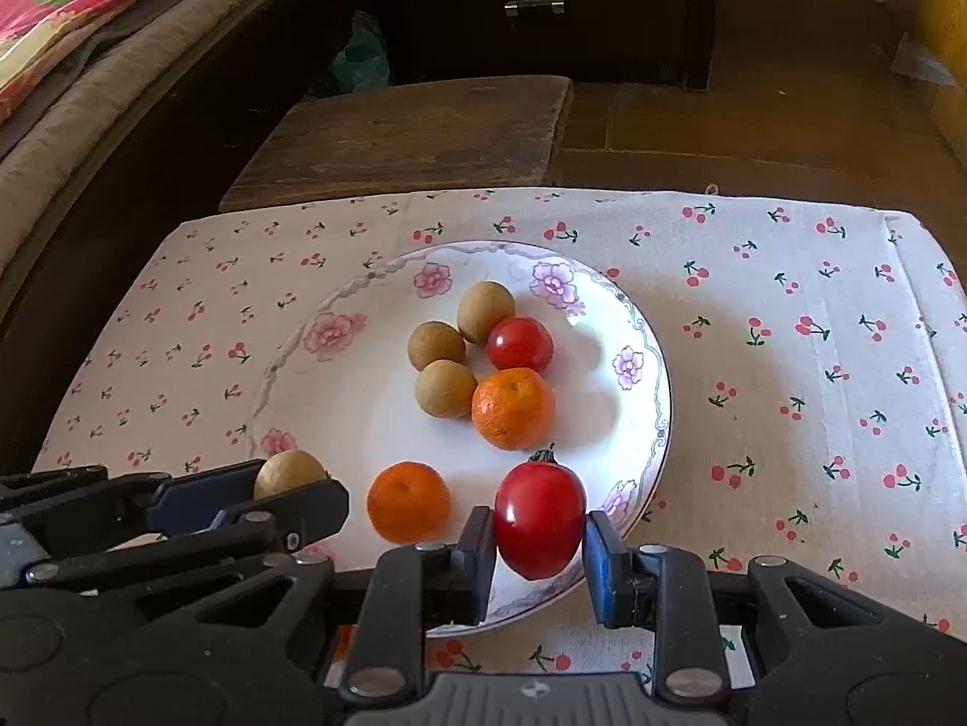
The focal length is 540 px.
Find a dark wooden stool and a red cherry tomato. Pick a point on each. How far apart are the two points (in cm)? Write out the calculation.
Dark wooden stool: pixel (454, 133), depth ~ 36.6 cm
Red cherry tomato: pixel (538, 513), depth ~ 13.7 cm
Offset across the image ~ 23.4 cm
Depth offset = 36.6 - 13.7 = 22.9 cm
Total distance = sqrt(offset across the image**2 + depth offset**2) = sqrt(23.4**2 + 22.9**2) = 32.7 cm
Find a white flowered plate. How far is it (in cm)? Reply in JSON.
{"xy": [333, 398], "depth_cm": 24.9}
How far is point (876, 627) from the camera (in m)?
0.06
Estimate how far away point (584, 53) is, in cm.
74.1
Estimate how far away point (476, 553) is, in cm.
10.9
